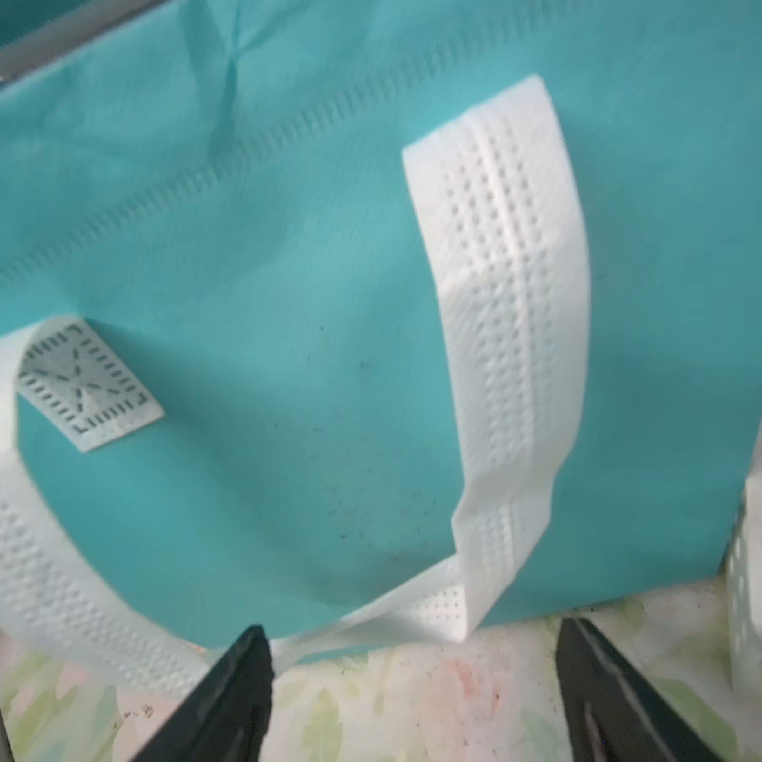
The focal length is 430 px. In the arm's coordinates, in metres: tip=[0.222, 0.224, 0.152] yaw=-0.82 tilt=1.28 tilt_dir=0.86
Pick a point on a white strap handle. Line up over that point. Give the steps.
White strap handle: pixel (510, 283)
Spot straight below the gripper: (519, 754)
Error right in the picture ~ 0.039 m (as if seen from straight overhead; perspective puts the point's pixel left of the landing spot)
Error up in the picture ~ 0.028 m
Picture right, in the arm's axes = (cos(yaw), sin(yaw)) = (cos(-0.82), sin(-0.82)) = (0.682, -0.731)
Picture up, in the arm's axes = (-sin(yaw), cos(yaw)) = (0.731, 0.682)
Move = error right * picture right + error up * picture up = 0.039 * (0.682, -0.731) + 0.028 * (0.731, 0.682) = (0.047, -0.009) m
New position = tip + move = (0.222, 0.224) + (0.047, -0.009) = (0.269, 0.215) m
Distance to move = sqrt(0.047**2 + (-0.009)**2) = 0.048 m
Lined up before the move (within 0.02 m)? 0.048 >= 0.02, so no
